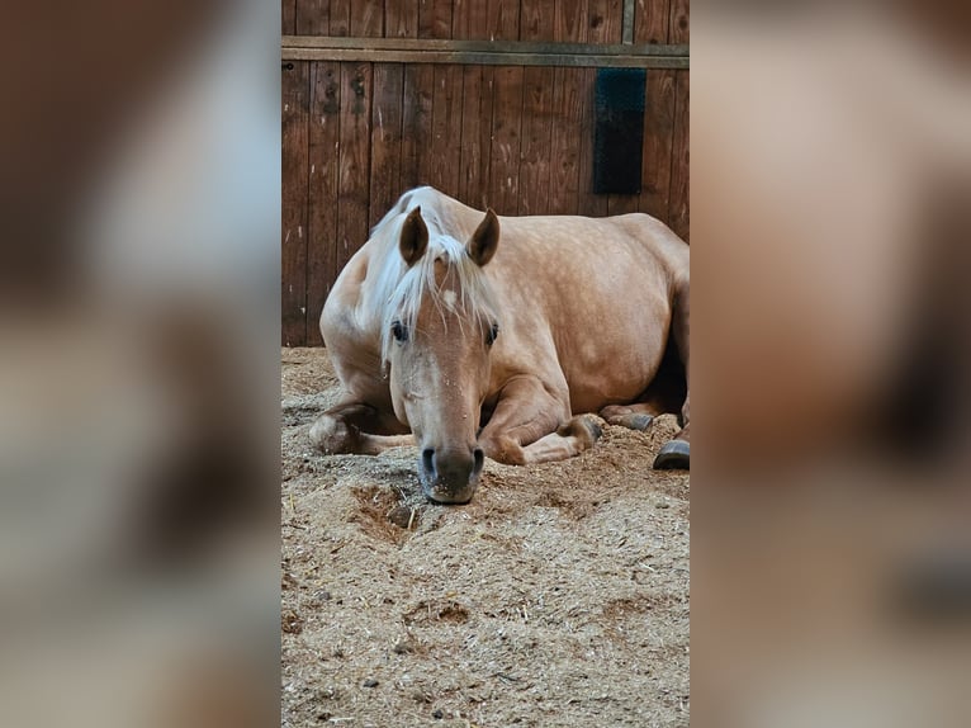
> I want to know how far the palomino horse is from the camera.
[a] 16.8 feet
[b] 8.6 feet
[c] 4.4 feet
a
